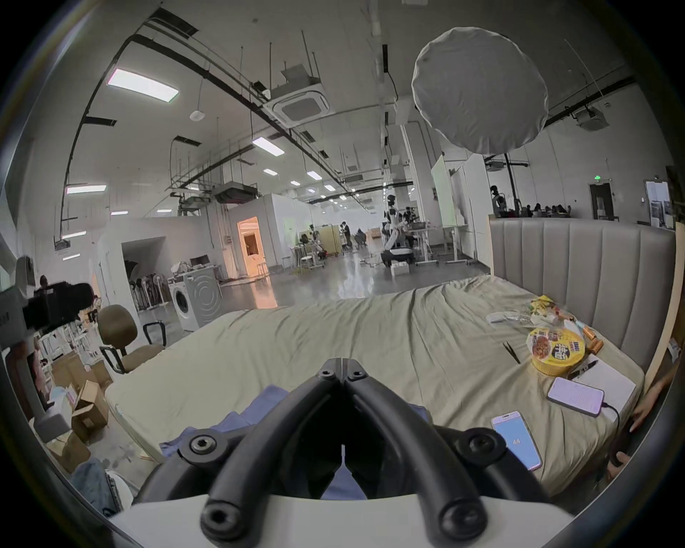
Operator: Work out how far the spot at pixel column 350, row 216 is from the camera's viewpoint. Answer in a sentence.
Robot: The distance between the lens and the spot at pixel column 350, row 216 is 296.1 inches.
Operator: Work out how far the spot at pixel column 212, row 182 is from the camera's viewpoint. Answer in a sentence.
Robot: The distance between the lens and the spot at pixel column 212, row 182 is 243.0 inches.
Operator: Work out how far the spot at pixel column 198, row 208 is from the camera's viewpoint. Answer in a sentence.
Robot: The distance between the lens and the spot at pixel column 198, row 208 is 250.6 inches.
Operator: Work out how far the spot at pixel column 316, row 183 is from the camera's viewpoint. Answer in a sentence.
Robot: The distance between the lens and the spot at pixel column 316, row 183 is 296.3 inches.
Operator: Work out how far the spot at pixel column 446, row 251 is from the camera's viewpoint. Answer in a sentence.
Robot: The distance between the lens and the spot at pixel column 446, row 251 is 172.5 inches.
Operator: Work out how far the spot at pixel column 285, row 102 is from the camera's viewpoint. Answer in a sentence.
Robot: The distance between the lens and the spot at pixel column 285, row 102 is 95.5 inches.
